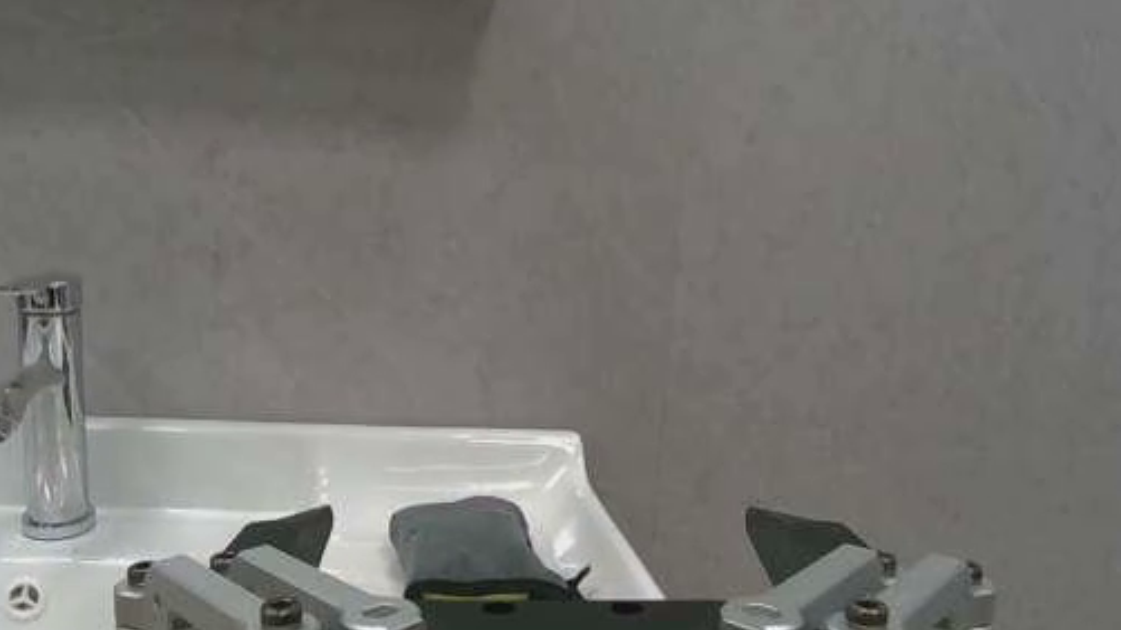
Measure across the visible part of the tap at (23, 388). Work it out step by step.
Actual size ≈ 19.0 cm
Opposite edges: (17, 281), (33, 538)
Apparent size = sqrt((33 - 17)^2 + (538 - 281)^2) = 257 px
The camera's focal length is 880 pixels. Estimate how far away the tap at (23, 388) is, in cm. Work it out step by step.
Depth = focal length * actual size / apparent size = 880 * 19.0 / 257 = 65.1 cm
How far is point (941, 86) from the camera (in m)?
0.755
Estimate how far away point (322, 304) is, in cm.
71.4
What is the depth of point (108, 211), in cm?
68.3
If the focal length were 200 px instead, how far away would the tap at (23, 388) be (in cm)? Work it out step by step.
Depth = focal length * actual size / apparent size = 200 * 19.0 / 257 = 14.8 cm
